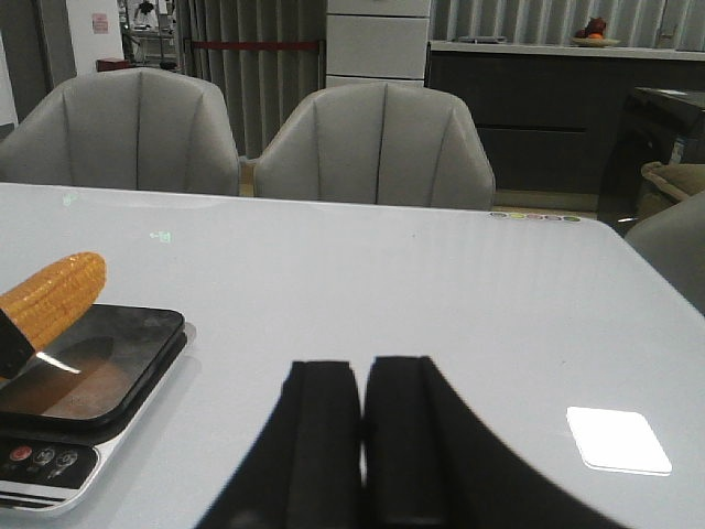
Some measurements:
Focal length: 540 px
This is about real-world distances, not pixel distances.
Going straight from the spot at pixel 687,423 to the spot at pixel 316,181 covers 84.4 cm.
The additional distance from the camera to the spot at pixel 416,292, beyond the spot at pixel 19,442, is 25.8 cm.
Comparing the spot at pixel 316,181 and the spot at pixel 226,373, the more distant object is the spot at pixel 316,181.
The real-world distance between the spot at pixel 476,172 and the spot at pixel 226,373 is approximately 70.4 cm.
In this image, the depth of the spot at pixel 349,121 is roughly 114.1 cm.
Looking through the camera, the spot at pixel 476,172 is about 101.1 cm away.
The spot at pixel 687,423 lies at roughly 40.8 cm from the camera.
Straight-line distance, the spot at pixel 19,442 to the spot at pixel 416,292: 38.5 cm.
